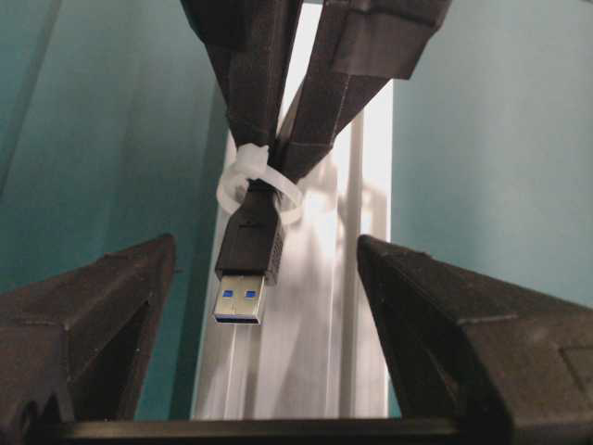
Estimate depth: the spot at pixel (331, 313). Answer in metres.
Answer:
0.195 m
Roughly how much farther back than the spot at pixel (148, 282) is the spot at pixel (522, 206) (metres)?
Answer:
0.104 m
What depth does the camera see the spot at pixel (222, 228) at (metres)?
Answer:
0.201 m
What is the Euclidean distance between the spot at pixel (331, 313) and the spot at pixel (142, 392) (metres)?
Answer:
0.069 m
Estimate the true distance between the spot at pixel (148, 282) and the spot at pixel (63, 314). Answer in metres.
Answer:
0.040 m
